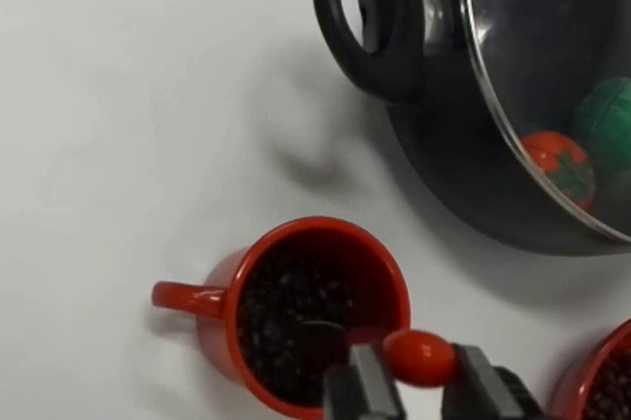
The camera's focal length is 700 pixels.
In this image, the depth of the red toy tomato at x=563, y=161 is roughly 41.1 cm.
